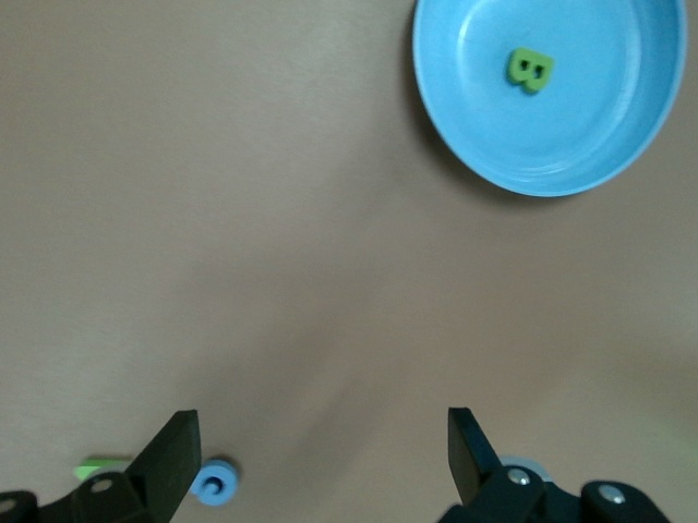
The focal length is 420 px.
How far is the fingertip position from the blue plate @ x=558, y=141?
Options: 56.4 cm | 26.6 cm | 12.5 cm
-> 26.6 cm
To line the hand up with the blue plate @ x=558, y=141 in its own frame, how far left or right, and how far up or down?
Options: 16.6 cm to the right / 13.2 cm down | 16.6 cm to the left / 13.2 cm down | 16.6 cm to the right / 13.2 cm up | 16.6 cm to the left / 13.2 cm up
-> 16.6 cm to the right / 13.2 cm up
